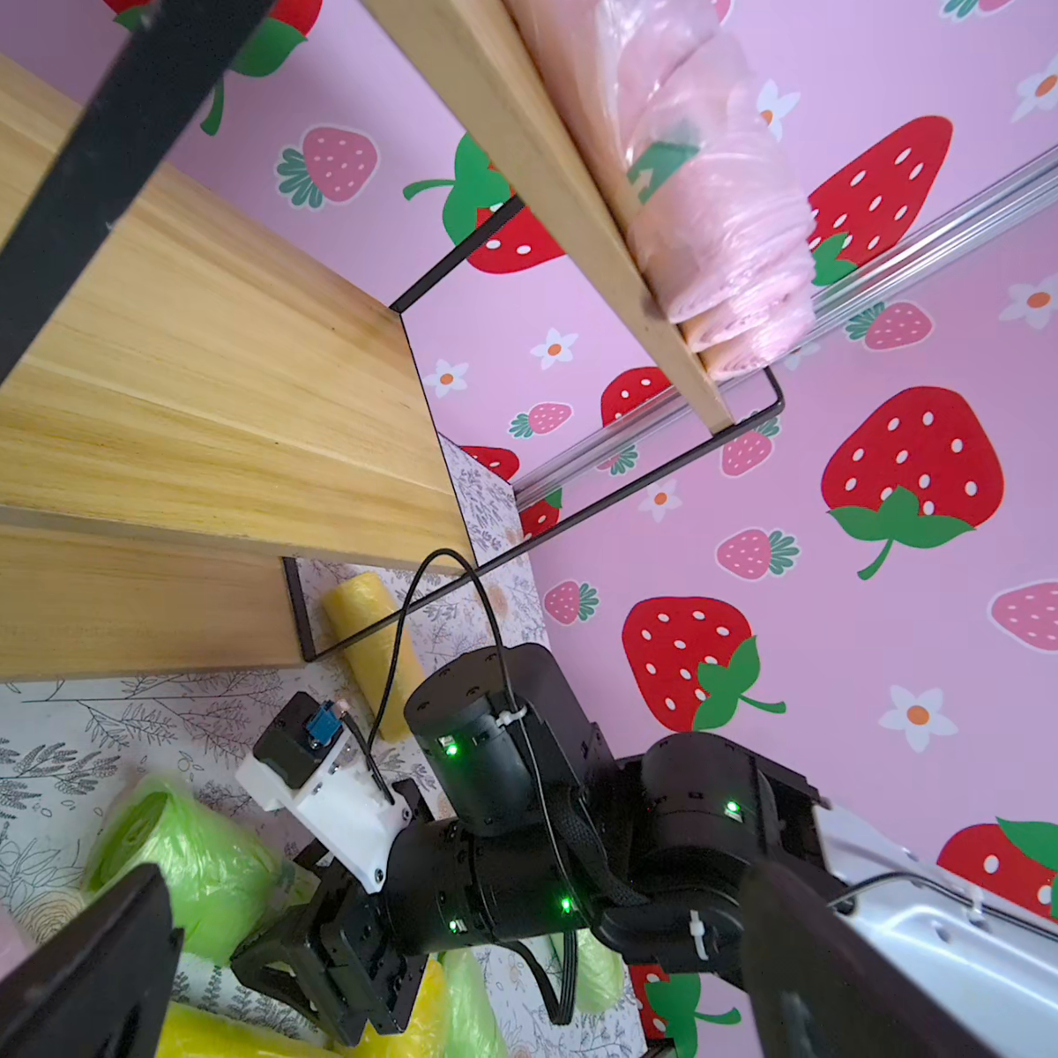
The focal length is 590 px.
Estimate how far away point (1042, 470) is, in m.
0.598
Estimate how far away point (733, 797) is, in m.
0.240
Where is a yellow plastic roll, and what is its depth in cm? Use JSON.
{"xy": [356, 604], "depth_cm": 48.1}
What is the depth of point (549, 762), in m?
0.230
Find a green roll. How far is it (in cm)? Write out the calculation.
Location: (220, 872)
Endpoints: (109, 825), (263, 914)
Size in the image = √((263 - 109)² + (914 - 825)²) = 178 px
Real size ≈ 9.2 cm
Depth = focal length · real size / size in the image = 590 · 9.2 / 178 = 30.5 cm
